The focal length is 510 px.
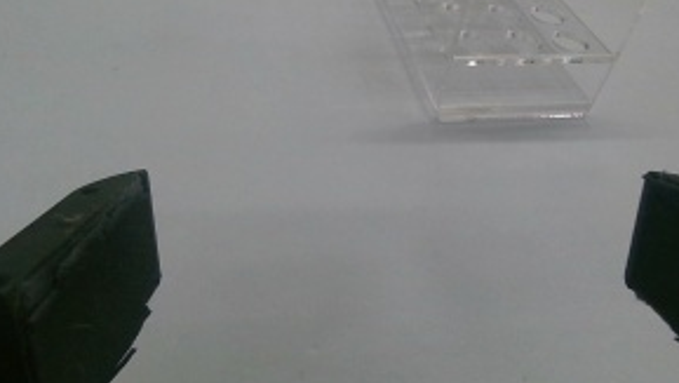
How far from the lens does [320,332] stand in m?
0.158

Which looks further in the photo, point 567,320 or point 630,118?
point 630,118

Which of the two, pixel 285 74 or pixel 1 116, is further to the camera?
pixel 285 74

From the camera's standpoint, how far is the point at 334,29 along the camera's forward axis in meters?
0.284

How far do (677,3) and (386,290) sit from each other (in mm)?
323

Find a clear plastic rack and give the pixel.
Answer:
[503,5]

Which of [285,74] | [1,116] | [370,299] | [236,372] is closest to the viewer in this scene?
[236,372]

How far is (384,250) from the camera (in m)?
0.182

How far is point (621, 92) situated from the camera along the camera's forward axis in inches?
10.51

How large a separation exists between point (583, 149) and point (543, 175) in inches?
1.22

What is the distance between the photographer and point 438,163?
0.216 metres

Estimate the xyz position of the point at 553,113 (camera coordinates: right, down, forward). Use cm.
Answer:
(10.2, -3.7, 24.3)

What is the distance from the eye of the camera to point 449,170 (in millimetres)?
214

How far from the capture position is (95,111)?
0.714 ft

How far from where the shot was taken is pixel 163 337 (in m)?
0.152

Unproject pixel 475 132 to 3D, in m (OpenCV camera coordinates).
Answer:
(0.062, -0.027, 0.232)

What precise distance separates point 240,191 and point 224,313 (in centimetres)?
5.2

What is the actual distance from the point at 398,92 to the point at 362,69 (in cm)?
2.4
